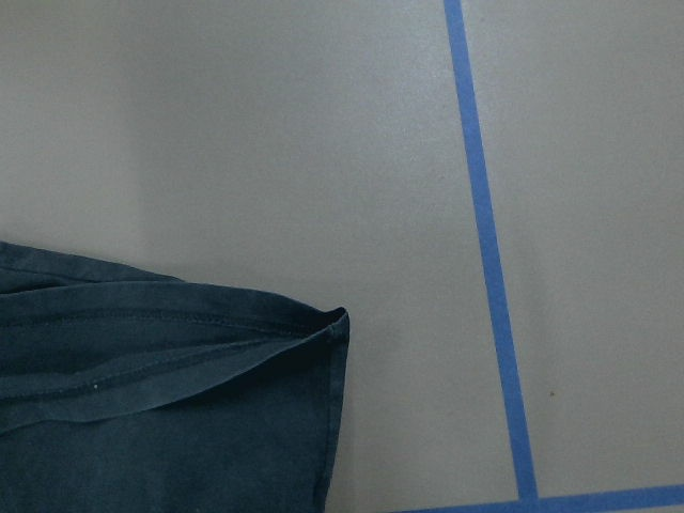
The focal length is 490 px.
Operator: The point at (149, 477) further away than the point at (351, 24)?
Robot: nope
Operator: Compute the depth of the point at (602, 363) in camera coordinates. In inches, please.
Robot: 10.4 in
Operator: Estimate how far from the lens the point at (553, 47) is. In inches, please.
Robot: 11.6 in
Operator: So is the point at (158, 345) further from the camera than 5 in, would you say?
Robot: yep
